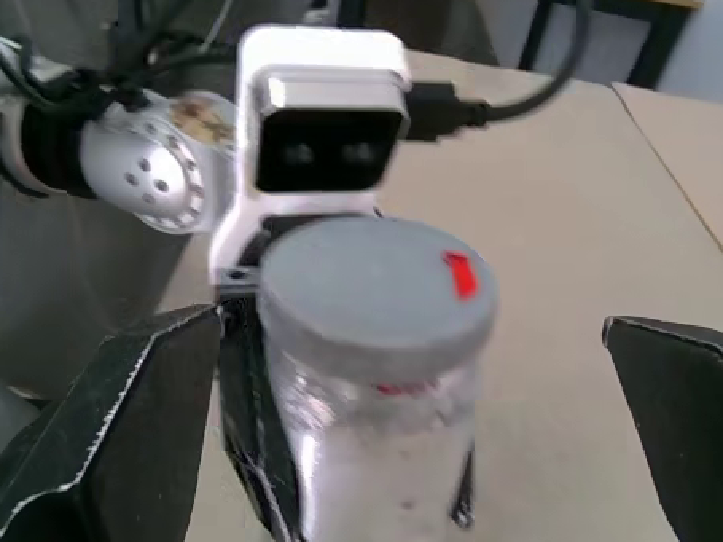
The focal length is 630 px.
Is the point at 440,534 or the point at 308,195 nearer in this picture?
the point at 440,534

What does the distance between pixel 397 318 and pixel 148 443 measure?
0.054 metres

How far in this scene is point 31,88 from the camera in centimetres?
28.5

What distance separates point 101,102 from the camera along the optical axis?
27.7 cm

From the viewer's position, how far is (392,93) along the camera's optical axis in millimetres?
170

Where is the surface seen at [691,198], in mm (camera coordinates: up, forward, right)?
(64, 551, 290)

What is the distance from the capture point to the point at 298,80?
16.2 cm

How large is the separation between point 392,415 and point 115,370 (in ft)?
0.202

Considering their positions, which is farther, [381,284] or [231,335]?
[231,335]

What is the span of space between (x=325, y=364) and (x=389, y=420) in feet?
0.058

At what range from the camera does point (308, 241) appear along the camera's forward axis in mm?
133

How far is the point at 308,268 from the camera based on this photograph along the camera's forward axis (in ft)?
0.409

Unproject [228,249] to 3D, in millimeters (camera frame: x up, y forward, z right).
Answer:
(7, 193, -41)

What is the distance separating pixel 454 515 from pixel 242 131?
0.114 metres

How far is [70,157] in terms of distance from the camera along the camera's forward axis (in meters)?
0.294

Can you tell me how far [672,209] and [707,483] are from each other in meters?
0.509

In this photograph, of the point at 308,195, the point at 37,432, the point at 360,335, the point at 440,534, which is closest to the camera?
the point at 37,432

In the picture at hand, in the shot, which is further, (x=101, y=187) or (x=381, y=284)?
(x=101, y=187)

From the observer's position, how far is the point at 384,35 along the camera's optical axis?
0.580 ft

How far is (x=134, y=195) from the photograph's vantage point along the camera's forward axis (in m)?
0.286

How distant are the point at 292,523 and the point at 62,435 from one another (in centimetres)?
9.1

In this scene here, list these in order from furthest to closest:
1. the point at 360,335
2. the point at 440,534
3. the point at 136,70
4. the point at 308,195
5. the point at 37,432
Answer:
the point at 136,70
the point at 308,195
the point at 440,534
the point at 360,335
the point at 37,432

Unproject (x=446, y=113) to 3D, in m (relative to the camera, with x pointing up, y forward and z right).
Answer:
(0.050, 0.201, 0.027)
